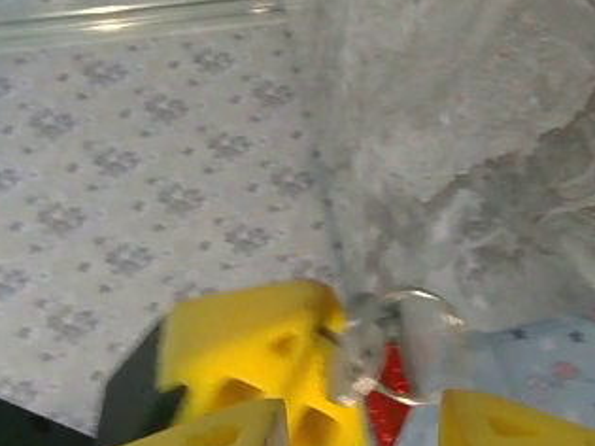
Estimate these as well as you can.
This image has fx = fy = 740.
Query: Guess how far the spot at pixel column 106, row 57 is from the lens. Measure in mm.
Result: 874 millimeters
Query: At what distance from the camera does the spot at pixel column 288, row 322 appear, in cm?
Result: 15.6 centimeters
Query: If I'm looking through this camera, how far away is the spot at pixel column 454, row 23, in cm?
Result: 41.3 centimeters
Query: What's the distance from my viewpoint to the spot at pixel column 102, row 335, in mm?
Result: 785 millimeters
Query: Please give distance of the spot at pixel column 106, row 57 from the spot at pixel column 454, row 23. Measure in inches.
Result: 22.2 inches
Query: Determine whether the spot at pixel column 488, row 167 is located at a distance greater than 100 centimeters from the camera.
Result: no
